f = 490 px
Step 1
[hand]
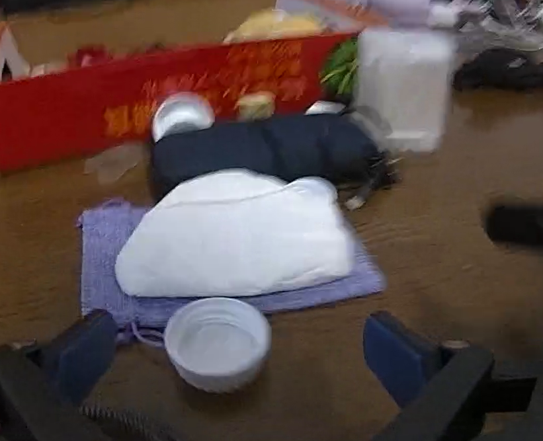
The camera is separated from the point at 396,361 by 12.1 cm.
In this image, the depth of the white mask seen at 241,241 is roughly 23.5 cm.
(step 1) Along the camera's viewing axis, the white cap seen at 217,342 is 19.2 cm out.
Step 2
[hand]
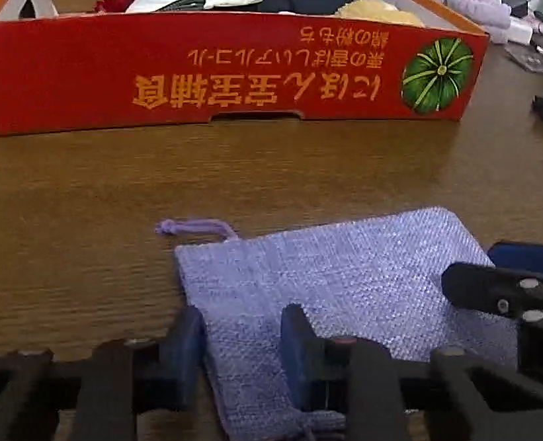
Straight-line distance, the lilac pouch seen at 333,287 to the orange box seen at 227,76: 14.0 cm.
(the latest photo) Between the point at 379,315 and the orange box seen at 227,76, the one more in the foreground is the point at 379,315.
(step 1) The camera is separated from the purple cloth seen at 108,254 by 23.3 cm.
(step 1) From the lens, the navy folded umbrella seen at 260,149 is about 28.8 cm away.
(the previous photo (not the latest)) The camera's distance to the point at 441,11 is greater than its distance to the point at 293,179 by 37.4 cm.
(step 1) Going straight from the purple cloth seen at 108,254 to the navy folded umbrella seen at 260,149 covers 11.0 cm.
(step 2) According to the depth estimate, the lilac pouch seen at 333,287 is 19.4 cm from the camera.
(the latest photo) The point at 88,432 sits 6.6 cm from the camera.
